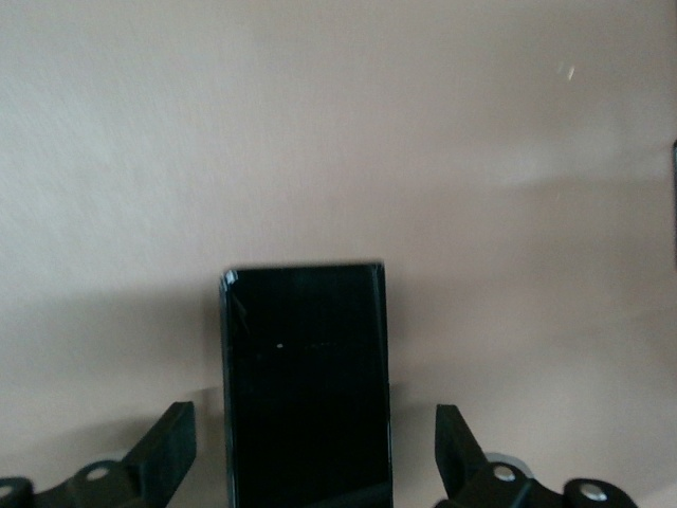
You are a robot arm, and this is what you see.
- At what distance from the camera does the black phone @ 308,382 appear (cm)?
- 15.8 cm
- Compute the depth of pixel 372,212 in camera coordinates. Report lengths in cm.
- 19.2 cm
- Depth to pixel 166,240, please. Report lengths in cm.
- 15.9 cm
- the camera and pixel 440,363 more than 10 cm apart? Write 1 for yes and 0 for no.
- 1
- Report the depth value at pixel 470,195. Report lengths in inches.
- 8.4 in
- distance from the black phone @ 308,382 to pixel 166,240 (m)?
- 0.078 m
